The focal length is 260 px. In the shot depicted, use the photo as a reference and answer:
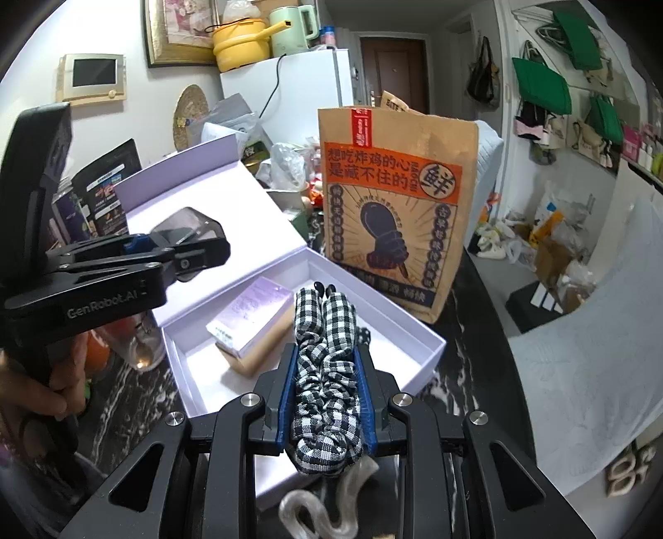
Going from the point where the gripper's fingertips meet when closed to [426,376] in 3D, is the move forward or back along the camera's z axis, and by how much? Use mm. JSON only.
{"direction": "forward", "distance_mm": 89}

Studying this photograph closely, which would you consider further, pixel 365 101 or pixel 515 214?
pixel 365 101

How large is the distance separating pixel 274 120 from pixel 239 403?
1.029 metres

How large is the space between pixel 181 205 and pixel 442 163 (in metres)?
0.356

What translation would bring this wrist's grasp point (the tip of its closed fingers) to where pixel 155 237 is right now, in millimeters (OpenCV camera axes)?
(-118, -67, 15)

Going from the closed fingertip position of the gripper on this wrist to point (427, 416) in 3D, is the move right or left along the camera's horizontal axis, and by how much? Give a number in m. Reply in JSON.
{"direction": "right", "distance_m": 0.031}

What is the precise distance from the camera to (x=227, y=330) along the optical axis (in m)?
0.235

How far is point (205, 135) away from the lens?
482mm

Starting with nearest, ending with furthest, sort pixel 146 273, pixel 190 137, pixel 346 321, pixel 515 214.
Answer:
1. pixel 146 273
2. pixel 346 321
3. pixel 190 137
4. pixel 515 214

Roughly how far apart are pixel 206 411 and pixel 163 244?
0.615 feet

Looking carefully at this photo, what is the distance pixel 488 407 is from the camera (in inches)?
7.91

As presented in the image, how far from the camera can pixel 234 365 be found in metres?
0.254

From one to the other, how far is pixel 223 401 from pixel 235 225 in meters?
0.230

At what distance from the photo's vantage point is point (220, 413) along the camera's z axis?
6.9 cm

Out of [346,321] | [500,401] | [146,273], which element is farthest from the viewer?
[500,401]

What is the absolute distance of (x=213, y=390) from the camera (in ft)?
0.819

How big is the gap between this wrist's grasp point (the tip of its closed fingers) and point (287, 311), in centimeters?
16.8

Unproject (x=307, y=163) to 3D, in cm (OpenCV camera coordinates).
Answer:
(-4.3, -27.1, 53.2)

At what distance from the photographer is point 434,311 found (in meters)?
0.281

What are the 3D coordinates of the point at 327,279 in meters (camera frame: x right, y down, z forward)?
(0.001, -0.004, 0.336)

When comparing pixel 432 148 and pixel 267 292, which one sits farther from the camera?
pixel 267 292

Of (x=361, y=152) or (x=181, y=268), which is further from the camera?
(x=361, y=152)

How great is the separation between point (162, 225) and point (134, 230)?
23.4cm

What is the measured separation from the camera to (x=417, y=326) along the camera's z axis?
23.1 centimetres

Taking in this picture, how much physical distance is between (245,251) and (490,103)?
83.33 inches

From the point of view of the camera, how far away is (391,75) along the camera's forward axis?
2611 millimetres

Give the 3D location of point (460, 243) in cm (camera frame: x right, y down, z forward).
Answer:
(12.9, -3.8, 22.1)
